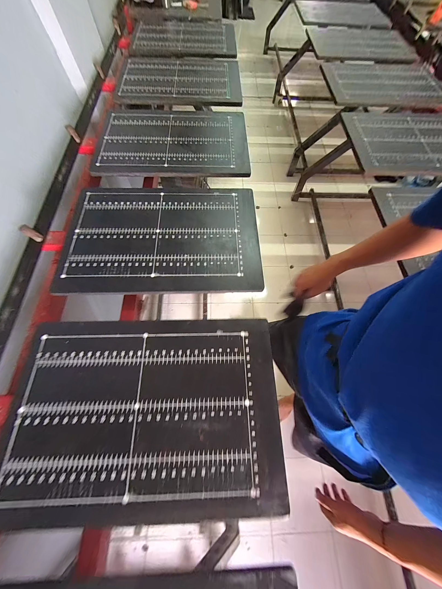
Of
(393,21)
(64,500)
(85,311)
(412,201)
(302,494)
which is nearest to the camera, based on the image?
(64,500)

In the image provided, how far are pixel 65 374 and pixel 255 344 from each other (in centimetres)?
46.1

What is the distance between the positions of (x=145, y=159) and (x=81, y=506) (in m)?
1.024

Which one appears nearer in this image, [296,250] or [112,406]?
[112,406]

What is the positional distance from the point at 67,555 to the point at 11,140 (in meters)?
1.360

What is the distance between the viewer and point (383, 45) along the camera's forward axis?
1.287 metres

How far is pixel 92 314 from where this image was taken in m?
0.538

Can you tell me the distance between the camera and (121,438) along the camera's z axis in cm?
43.2

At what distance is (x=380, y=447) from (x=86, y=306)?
667 millimetres

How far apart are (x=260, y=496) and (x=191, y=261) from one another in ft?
1.866

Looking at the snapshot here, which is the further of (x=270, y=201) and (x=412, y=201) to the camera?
(x=270, y=201)

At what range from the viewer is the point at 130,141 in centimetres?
83.7

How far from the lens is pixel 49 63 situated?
867mm

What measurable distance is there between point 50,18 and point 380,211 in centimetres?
147.9

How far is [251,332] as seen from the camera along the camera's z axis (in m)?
0.527

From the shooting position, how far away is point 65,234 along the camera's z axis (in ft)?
2.249

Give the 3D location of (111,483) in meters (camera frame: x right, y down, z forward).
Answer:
(-0.220, 0.381, 0.405)

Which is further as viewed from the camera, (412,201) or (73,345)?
(412,201)

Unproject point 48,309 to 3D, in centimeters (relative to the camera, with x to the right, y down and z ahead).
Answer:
(-50.4, 4.4, 58.9)

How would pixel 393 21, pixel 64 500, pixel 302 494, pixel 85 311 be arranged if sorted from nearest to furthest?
pixel 64 500 → pixel 85 311 → pixel 302 494 → pixel 393 21

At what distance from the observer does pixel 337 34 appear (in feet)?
4.600

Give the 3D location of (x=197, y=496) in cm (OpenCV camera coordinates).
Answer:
(-4.6, 40.4, 39.9)

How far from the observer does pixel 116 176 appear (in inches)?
30.01
